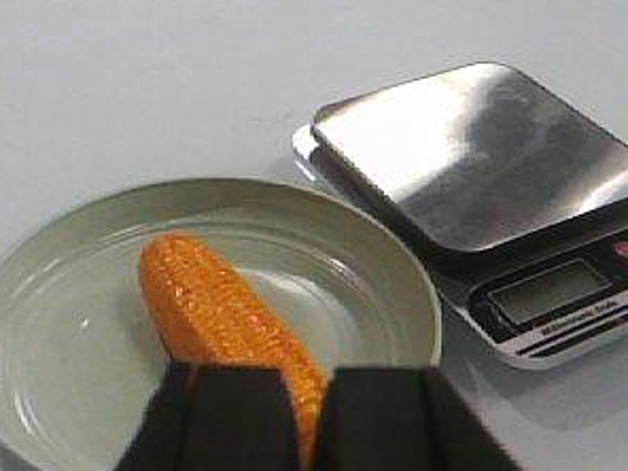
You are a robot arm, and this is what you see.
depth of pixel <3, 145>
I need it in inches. 23 inches
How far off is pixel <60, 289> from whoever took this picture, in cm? 47 centimeters
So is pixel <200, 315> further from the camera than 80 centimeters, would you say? Nope
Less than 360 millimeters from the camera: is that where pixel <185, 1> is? Nope
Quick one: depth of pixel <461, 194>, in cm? 49 centimeters
